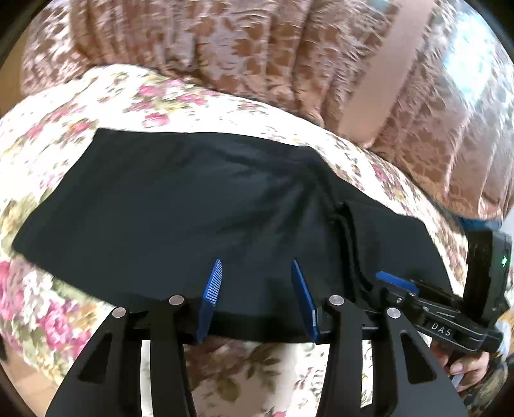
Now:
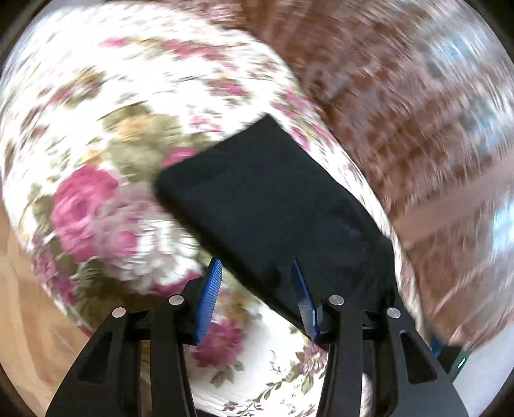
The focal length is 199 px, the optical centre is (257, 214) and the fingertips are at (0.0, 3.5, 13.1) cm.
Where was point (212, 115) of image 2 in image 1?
[61, 165]
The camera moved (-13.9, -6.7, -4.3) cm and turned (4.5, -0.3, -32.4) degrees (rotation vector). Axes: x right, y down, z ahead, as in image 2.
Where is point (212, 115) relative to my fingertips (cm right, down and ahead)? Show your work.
Same point in image 1: (61, 165)
Lens distortion: too large to triangulate
Depth by eye: about 21.3 cm
Right of the camera: about -5.3 cm
Down from the camera: about -11.9 cm
Offset = (right, down, depth) - fingertips = (-5.3, -11.9, 21.3) - (0.0, 3.5, 13.1) = (-5.3, -15.4, 8.2) cm
If I closed now, would that point be between the fingertips? no
